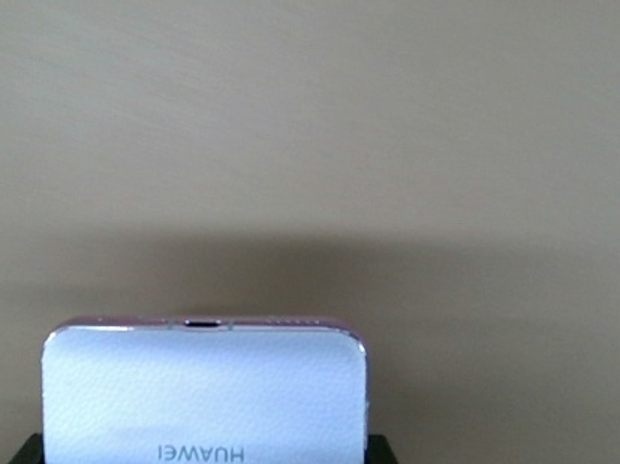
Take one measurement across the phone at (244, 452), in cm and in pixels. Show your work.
Real span ≈ 7.0 cm
Edge pixels: (45, 452), (364, 452)
Span in the image = 364 - 45 = 319 px
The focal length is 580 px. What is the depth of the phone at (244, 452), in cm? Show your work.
Distance = focal length * real span / span in the image = 580 * 7.0 / 319 = 12.7 cm
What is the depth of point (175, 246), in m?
0.21
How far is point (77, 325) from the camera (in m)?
0.13
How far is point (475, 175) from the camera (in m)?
0.21
